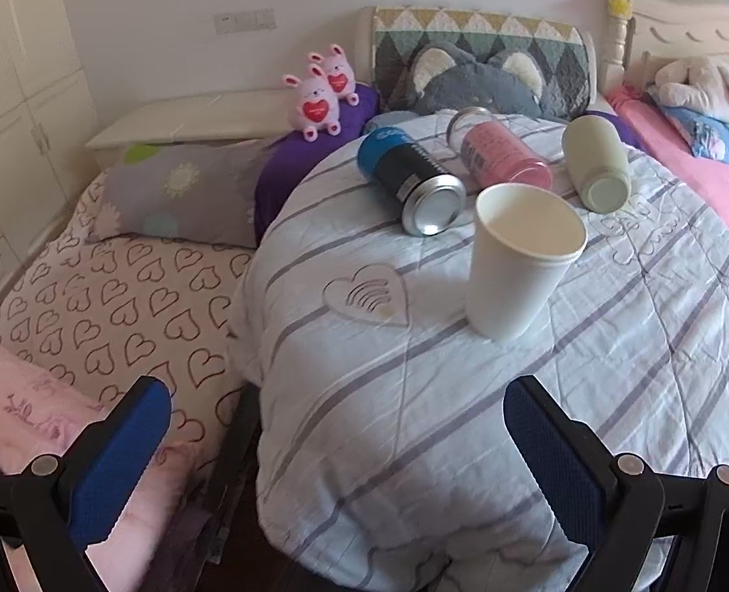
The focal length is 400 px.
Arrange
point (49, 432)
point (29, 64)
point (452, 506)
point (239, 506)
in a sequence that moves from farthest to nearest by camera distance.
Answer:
point (29, 64) > point (239, 506) > point (49, 432) > point (452, 506)

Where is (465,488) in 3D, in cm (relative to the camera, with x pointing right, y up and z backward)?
(6.3, -11.7, -22.0)

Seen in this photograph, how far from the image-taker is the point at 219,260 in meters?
1.012

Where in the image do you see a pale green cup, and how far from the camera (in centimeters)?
(598, 164), 35.8 centimeters

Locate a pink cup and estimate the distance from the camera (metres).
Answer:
[502, 151], 0.361 metres

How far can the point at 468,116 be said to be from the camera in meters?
0.414

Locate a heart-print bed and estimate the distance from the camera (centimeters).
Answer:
(127, 304), 92.1 centimeters

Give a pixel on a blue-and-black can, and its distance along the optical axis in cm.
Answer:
(412, 177), 33.7 cm

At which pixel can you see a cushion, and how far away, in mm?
(480, 48), 986 mm

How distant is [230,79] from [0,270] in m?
1.328

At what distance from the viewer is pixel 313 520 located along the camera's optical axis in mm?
292

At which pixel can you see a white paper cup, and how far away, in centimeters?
(521,262), 21.7 centimeters

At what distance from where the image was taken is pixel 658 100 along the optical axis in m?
0.943

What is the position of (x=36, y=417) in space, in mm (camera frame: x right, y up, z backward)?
(-538, -220, -484)

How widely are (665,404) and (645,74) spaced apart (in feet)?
4.539

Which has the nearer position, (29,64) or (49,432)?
(49,432)

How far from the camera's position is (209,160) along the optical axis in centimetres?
107.0

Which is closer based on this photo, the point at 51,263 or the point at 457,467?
the point at 457,467

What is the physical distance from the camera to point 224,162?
1.050 m

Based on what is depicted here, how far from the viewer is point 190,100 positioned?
1469mm

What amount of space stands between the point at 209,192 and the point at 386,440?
974 mm

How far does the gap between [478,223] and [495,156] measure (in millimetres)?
174

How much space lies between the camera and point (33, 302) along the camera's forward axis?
93.1 centimetres
